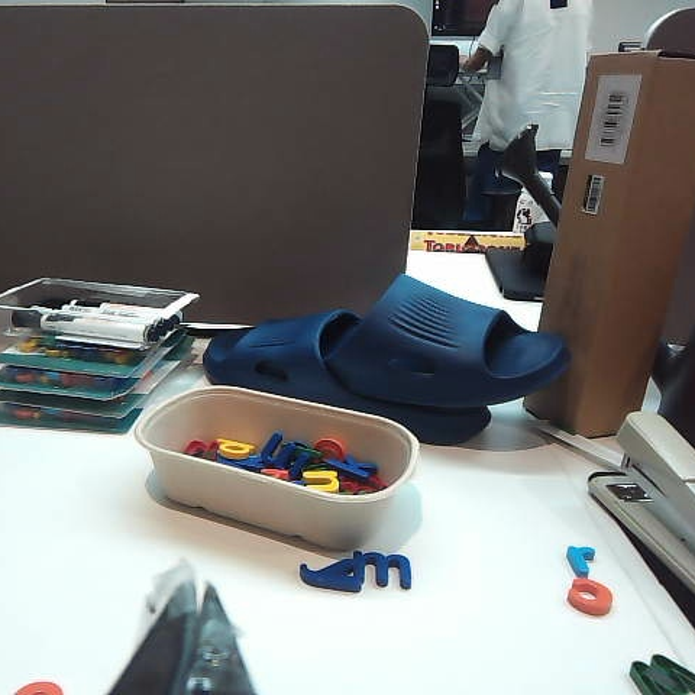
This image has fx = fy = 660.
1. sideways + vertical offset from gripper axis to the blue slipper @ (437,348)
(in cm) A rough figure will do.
The gripper should go 14 cm right and 19 cm down.
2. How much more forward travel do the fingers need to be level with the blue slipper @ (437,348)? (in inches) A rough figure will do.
Around 15 in forward.
